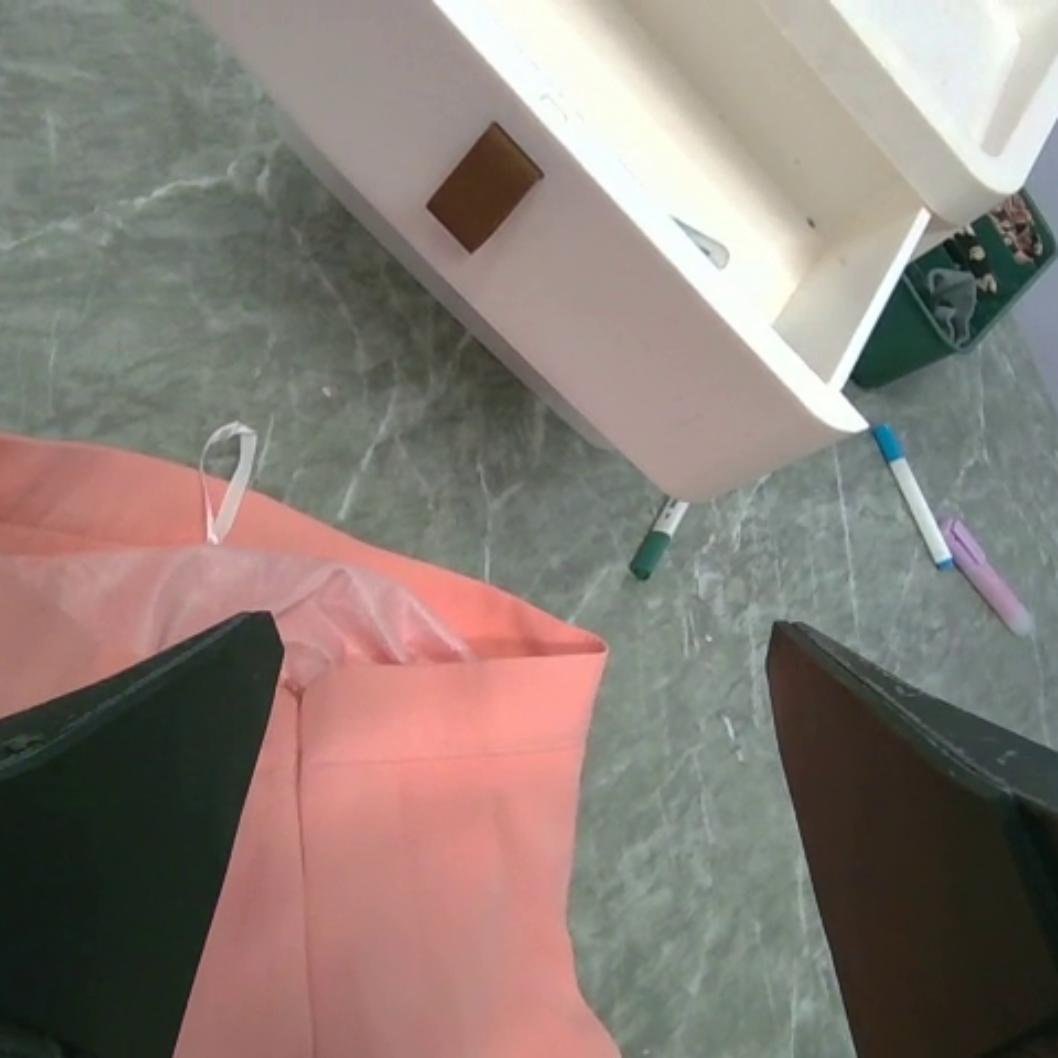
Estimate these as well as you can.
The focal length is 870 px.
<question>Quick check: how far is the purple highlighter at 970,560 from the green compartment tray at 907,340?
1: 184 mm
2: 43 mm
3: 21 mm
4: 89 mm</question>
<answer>1</answer>
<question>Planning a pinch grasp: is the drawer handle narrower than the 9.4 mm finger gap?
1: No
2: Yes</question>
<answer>1</answer>
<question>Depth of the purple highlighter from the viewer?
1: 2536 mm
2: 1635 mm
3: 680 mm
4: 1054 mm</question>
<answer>3</answer>
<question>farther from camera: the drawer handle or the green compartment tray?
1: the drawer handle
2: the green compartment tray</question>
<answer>2</answer>
